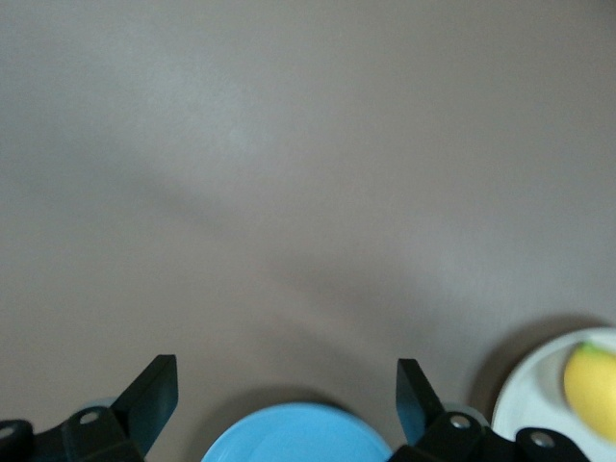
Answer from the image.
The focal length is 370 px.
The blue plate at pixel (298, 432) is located 0.233 meters from the end effector's fingertips.
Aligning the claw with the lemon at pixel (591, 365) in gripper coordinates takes 0.252 meters to the right and 0.063 meters down.
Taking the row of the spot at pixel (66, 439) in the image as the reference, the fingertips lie above it.
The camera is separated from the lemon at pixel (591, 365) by 0.319 meters.
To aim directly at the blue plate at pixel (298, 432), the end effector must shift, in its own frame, down.
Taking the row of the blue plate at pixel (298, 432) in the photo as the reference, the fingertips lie above it.
